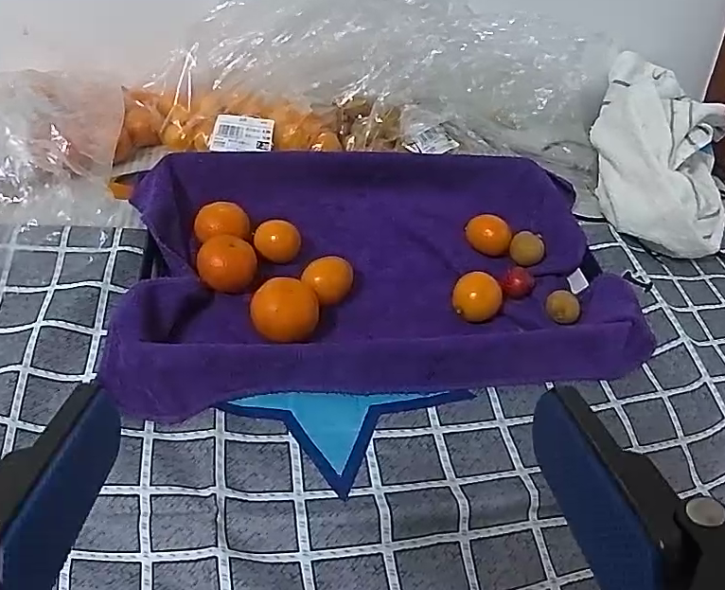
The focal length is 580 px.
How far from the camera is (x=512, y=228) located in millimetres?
486

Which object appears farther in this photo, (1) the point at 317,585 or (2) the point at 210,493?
(2) the point at 210,493

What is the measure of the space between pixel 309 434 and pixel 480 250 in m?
0.205

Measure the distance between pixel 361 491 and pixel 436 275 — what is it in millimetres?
185

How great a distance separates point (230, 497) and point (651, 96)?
50.9 cm

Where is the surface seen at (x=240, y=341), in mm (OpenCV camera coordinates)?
(-78, 31, 370)

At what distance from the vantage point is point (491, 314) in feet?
1.308

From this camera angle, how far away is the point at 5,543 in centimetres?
6.4

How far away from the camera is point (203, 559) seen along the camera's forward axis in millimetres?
267

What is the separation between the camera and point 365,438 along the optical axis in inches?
13.34

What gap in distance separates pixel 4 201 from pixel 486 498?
413 mm

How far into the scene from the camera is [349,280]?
39.7 cm

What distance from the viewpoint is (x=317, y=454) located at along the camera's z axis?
0.327 metres

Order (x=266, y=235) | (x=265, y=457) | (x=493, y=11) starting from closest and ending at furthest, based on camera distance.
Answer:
(x=265, y=457) → (x=266, y=235) → (x=493, y=11)

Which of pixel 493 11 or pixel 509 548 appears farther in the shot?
pixel 493 11

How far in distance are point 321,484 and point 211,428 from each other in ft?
0.234

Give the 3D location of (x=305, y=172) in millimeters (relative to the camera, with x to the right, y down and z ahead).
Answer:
(-48, -102, 477)

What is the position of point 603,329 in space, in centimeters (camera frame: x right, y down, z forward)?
(16.2, 2.6, 36.9)

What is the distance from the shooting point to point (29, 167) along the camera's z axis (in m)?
0.413

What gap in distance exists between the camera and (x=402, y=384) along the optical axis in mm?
356

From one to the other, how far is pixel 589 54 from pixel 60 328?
630 millimetres

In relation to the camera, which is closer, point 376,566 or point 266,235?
point 376,566

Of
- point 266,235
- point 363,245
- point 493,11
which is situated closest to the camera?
point 266,235
